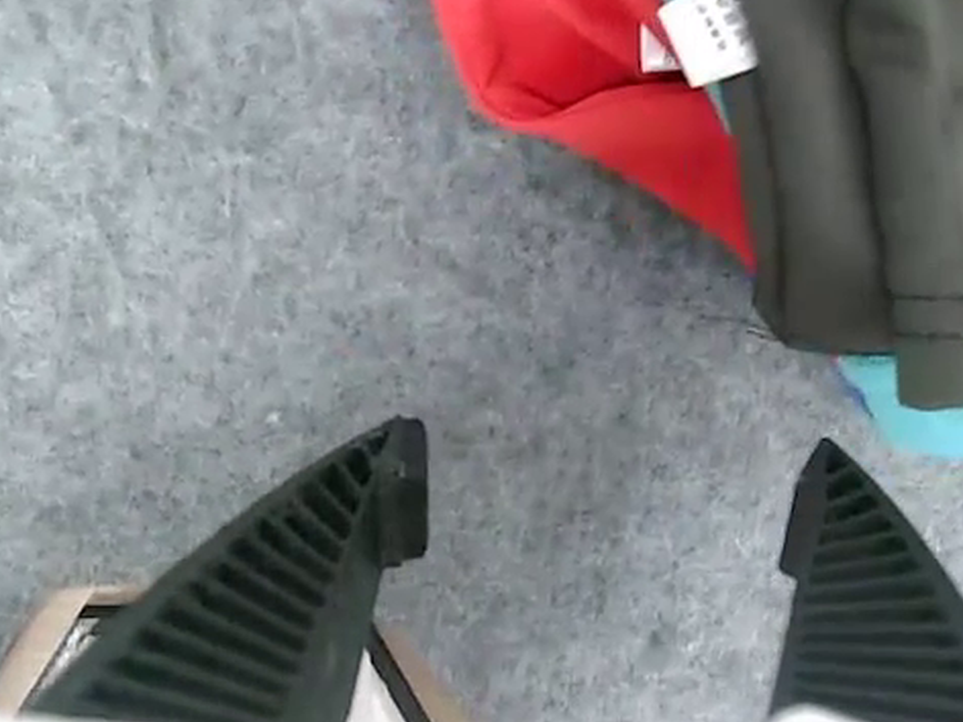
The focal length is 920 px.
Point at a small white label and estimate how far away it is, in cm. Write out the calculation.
Position in the image: (704, 21)
Opposite edges: (673, 44), (745, 20)
Apparent size = sqrt((745 - 673)**2 + (44 - 20)**2) = 76 px
Physical size ~ 1.2 cm
Distance from the camera = focal length * physical size / apparent size = 920 * 1.2 / 76 = 14.5 cm
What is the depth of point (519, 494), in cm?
23.9
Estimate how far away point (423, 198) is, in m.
0.23
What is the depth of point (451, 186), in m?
0.23
